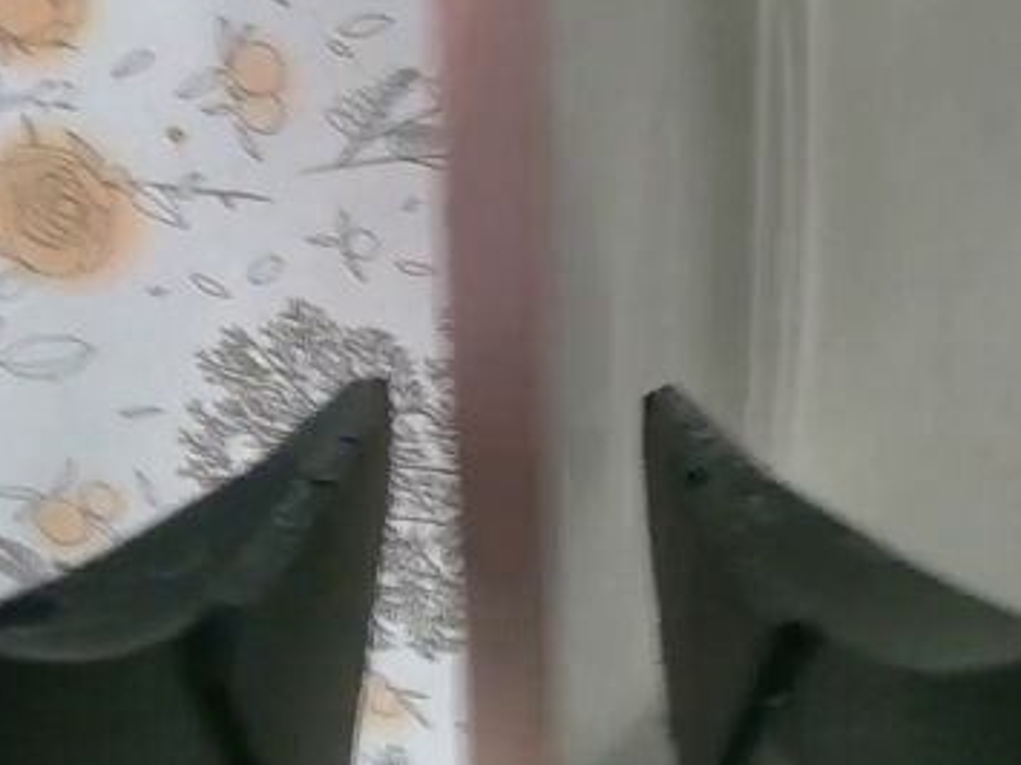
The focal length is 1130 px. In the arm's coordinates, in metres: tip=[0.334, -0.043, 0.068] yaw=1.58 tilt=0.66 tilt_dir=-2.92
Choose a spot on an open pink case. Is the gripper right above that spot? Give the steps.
Open pink case: pixel (985, 136)
Spot straight below the gripper: (566, 300)
Gap right in the image ≈ 0.068 m
Gap up in the image ≈ 0.032 m
Image right, in the arm's axes = (cos(yaw), sin(yaw)) = (cos(1.58), sin(1.58)) = (-0.009, 1.000)
Image up, in the arm's axes = (-sin(yaw), cos(yaw)) = (-1.000, -0.009)
Move = gap right × image right + gap up × image up = 0.068 × (-0.009, 1.000) + 0.032 × (-1.000, -0.009) = (-0.033, 0.068) m
New position = tip + move = (0.334, -0.043) + (-0.033, 0.068) = (0.301, 0.025) m
Distance to move = √((-0.033)² + 0.068²) = 0.076 m
Lined up (within 0.02 m)? 0.076 ≥ 0.02, so no
